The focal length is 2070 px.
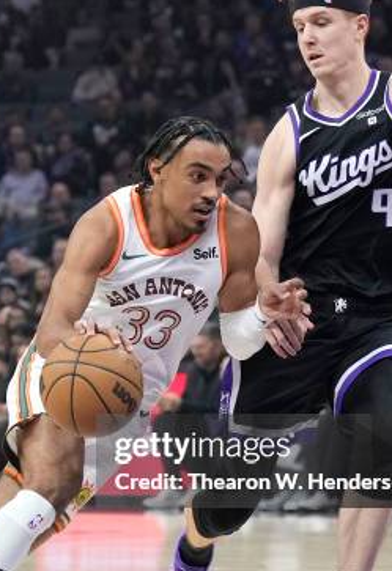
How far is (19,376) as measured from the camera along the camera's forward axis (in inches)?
260

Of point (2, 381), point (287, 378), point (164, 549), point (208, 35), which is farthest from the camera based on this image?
point (208, 35)

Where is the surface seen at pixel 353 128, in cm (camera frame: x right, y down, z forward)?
(53, -53, 700)

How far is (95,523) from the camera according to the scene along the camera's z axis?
15.7 metres

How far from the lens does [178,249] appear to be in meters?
6.63

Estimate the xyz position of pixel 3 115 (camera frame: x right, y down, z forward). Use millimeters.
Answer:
(-2403, -2127, 25884)

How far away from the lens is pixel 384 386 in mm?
6744

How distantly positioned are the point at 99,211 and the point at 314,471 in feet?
31.9

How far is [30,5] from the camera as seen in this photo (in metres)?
27.4

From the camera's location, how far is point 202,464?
32.1ft

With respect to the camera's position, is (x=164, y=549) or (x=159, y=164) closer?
(x=159, y=164)

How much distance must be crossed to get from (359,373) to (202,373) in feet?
33.4

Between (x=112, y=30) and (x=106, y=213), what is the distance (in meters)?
19.9

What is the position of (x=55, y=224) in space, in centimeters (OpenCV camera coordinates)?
(-148, -65, 2190)

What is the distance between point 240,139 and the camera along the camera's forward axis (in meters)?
21.4

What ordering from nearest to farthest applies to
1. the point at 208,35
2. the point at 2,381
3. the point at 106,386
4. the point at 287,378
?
the point at 106,386 < the point at 287,378 < the point at 2,381 < the point at 208,35

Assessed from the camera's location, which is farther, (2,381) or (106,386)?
(2,381)

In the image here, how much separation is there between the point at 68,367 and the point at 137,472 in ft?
35.3

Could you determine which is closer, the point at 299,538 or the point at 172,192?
the point at 172,192

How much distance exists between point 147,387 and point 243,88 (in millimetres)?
16543

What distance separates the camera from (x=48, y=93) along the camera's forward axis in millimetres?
26193

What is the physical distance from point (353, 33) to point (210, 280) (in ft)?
3.56

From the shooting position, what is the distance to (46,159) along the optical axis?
23875 millimetres
